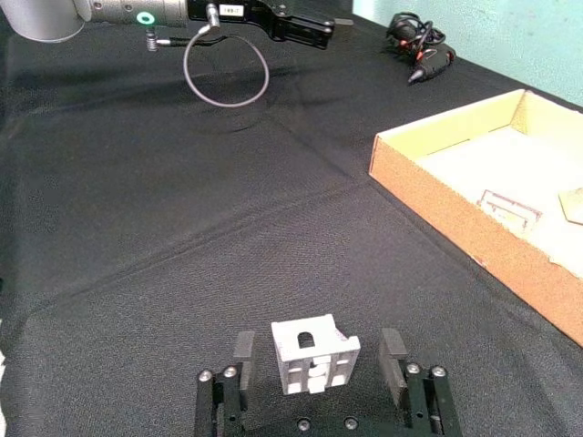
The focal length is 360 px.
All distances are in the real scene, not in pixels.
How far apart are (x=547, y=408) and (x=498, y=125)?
0.293m

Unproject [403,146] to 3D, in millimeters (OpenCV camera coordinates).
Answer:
(98, -64, 314)

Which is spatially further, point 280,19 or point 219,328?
point 280,19

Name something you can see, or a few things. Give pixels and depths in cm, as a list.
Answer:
- angle iron (314, 353): 15.9 cm

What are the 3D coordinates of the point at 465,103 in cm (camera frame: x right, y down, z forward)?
(21.2, -14.2, 43.4)

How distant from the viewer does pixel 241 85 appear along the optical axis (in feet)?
1.461

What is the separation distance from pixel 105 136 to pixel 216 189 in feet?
0.468

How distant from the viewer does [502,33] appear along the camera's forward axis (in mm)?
743

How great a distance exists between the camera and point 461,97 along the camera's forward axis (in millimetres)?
447

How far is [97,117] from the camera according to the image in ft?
1.226

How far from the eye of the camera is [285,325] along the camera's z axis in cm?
20.6

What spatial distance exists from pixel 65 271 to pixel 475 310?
26.5 centimetres

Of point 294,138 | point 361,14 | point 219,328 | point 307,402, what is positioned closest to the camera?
point 307,402

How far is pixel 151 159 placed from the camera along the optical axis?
32.6 centimetres

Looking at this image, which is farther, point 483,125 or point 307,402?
point 483,125

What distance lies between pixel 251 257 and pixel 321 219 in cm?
6.3

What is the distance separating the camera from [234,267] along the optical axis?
24.2 centimetres

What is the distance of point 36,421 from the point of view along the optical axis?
17.2 cm
